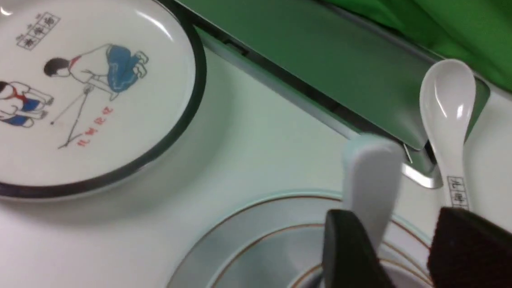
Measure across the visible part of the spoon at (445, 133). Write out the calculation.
Real size ≈ 8.6 cm
Opposite edges: (443, 184), (449, 59)
Size in pixels = √((449 − 443)² + (184 − 59)²) = 125 px
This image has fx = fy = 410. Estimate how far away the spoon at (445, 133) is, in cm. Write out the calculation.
Depth = focal length × real size / size in pixels = 410 × 8.6 / 125 = 28.2 cm
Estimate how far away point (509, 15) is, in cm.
28.7
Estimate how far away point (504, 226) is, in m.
0.264
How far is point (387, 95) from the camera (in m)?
0.307
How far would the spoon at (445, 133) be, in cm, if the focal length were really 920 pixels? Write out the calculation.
Depth = focal length × real size / size in pixels = 920 × 8.6 / 125 = 63.3 cm
